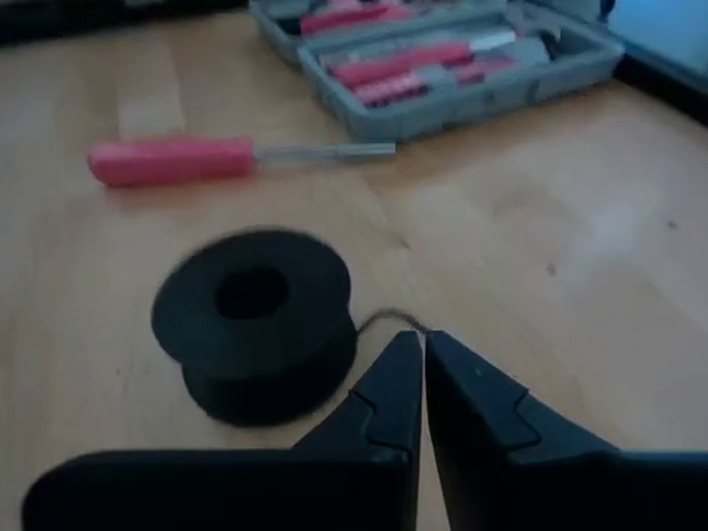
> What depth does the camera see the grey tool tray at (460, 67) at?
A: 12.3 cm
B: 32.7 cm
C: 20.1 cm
B
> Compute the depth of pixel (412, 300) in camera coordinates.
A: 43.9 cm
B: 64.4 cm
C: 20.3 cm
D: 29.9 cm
C
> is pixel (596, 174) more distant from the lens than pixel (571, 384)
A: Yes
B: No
A
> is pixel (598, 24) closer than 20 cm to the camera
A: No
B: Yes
A
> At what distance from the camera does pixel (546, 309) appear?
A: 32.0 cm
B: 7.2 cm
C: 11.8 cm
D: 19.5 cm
D
